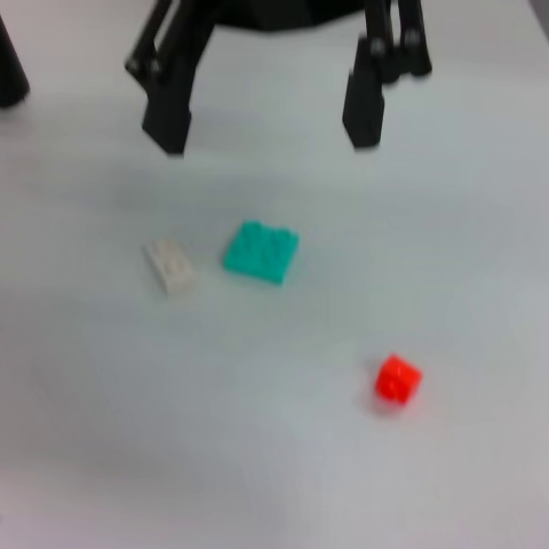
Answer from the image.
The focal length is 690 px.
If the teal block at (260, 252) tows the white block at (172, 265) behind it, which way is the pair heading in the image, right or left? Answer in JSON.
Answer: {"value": "right"}
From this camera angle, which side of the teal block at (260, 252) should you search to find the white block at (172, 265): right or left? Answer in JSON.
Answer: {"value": "left"}
